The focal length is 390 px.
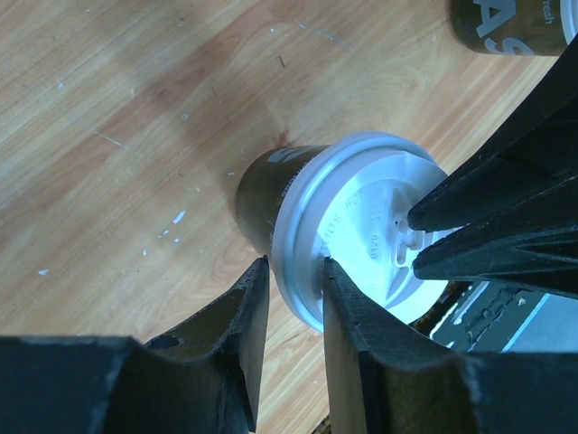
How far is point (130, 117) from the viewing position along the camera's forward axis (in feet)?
0.637

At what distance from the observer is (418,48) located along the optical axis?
0.884 feet

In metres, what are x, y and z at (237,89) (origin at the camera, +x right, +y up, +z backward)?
(-0.028, 0.070, -0.216)

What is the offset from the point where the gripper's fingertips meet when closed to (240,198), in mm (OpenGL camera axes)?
(-30, 29, -75)

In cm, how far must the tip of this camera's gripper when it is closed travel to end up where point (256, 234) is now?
6.4

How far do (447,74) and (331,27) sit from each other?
0.354ft

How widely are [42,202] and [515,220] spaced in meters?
0.197

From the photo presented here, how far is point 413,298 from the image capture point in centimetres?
16.8

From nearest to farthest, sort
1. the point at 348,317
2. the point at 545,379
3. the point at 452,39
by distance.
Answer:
the point at 545,379 < the point at 348,317 < the point at 452,39

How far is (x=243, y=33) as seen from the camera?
0.690ft

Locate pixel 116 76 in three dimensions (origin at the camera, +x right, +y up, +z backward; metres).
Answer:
(-0.082, 0.067, -0.187)

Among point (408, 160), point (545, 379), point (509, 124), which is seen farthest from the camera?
point (408, 160)

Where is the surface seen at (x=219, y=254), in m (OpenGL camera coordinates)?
(-0.042, -0.023, -0.236)

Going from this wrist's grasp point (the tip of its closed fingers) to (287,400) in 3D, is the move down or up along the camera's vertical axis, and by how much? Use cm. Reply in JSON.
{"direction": "down", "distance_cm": 12.0}

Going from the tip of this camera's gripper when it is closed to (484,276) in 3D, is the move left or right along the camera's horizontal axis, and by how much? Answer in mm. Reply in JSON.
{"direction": "right", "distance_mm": 68}

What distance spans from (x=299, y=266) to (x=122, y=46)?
134 millimetres

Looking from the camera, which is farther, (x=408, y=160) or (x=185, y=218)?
(x=185, y=218)

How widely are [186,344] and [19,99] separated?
0.522 ft

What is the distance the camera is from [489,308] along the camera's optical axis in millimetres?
397

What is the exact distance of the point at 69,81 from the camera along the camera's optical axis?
0.586 ft

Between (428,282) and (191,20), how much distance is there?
0.170 m

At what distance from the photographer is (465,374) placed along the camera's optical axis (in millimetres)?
32

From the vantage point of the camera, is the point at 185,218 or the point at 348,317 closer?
the point at 348,317

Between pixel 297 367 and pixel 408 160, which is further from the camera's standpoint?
pixel 297 367

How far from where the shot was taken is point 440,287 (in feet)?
0.572

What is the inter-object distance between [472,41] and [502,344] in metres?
0.323

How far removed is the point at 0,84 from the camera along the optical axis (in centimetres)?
16.7
